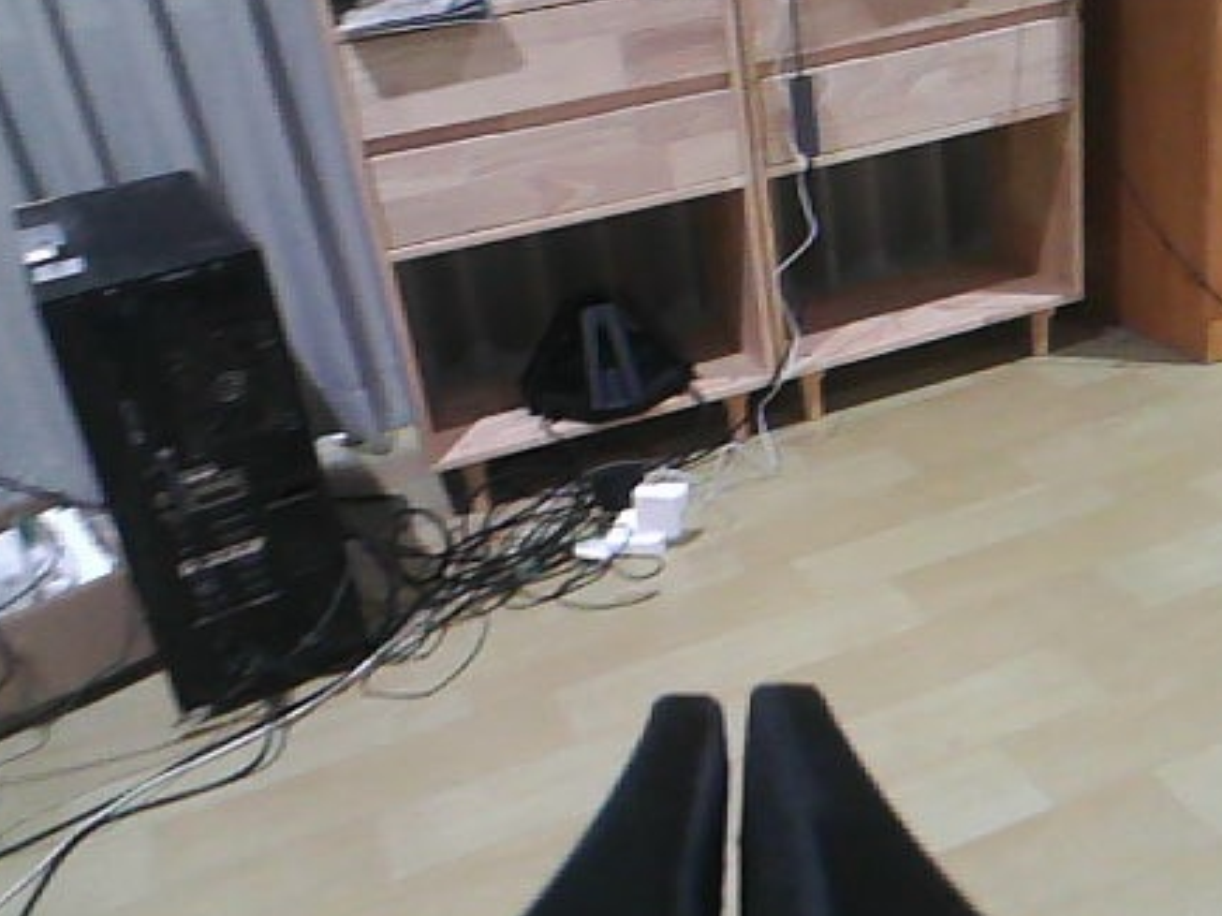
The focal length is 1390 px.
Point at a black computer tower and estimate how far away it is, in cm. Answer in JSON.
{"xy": [153, 293], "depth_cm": 159.1}
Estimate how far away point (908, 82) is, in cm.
217.7
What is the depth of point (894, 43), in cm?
214.6
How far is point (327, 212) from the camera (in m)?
2.347
